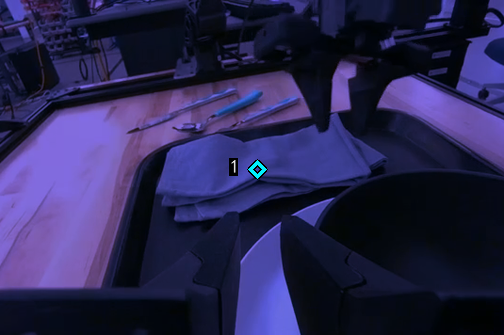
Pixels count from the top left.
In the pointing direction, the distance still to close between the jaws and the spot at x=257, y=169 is 215 millimetres.
